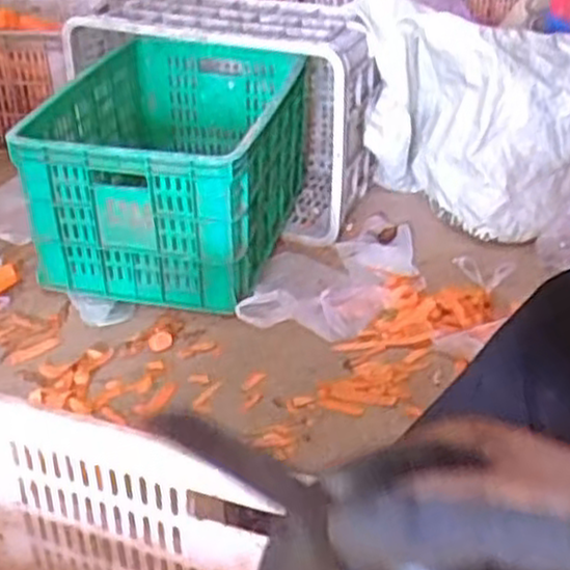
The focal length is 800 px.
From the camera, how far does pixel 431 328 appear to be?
3.734ft

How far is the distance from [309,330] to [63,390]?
0.355 m

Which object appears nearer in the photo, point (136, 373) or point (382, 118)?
point (136, 373)

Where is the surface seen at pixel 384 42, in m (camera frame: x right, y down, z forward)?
(0.169, -0.413, 1.348)

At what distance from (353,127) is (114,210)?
0.441 m

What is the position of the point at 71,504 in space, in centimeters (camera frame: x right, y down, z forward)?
(-17.1, 17.5, 64.4)

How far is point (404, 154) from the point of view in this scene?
4.784 ft

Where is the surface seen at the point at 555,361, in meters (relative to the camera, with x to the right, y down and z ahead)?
(0.174, 0.049, 0.518)

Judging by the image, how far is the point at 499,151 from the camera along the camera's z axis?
4.372 ft

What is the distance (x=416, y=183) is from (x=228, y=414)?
67.3cm

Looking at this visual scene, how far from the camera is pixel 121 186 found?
1.111 m

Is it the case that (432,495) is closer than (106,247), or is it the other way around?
(432,495)

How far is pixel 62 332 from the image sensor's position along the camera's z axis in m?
1.145

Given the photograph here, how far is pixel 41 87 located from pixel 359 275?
0.845 m

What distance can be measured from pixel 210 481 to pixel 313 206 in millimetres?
943

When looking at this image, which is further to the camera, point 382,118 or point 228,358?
point 382,118

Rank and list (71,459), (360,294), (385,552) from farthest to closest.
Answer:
(360,294) > (71,459) > (385,552)

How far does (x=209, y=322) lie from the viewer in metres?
1.175

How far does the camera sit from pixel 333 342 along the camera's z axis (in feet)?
3.768

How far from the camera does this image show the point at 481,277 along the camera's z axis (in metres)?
1.261

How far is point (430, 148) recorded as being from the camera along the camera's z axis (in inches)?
55.93

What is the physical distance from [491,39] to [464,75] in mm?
74

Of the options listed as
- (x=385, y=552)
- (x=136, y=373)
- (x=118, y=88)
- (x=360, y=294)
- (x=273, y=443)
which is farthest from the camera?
(x=118, y=88)
